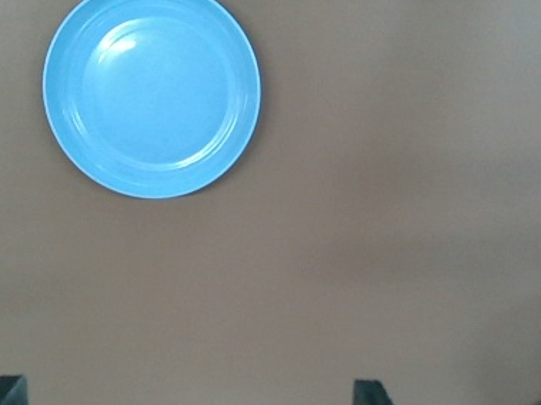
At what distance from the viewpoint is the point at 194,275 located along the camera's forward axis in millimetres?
563

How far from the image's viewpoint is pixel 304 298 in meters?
0.576

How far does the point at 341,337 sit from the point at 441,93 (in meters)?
0.266

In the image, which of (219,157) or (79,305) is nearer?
(219,157)

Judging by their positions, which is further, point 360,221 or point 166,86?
point 360,221

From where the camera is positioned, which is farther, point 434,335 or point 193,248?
point 434,335

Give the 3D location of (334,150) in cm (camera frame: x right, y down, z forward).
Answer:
(6.1, -5.0, 54.0)

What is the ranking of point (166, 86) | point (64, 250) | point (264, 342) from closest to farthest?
point (166, 86), point (64, 250), point (264, 342)

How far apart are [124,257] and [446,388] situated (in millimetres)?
370

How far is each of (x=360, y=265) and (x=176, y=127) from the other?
23.1 centimetres

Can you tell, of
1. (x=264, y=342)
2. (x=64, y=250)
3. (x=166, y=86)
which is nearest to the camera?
(x=166, y=86)

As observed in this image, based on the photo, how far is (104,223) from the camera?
1.787ft

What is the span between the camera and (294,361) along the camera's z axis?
0.593m

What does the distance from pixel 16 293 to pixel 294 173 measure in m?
0.313

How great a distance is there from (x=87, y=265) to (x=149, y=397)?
0.530 ft

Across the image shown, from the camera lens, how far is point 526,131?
0.546m

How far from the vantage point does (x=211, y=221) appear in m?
0.550

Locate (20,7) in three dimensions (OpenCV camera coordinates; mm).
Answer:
(-231, -181, 491)

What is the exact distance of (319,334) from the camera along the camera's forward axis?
0.587 metres

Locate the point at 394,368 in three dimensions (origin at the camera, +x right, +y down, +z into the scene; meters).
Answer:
(0.131, 0.177, 0.601)

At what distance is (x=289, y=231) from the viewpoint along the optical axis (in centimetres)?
55.7

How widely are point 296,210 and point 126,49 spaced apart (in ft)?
0.735

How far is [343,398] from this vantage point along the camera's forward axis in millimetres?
607
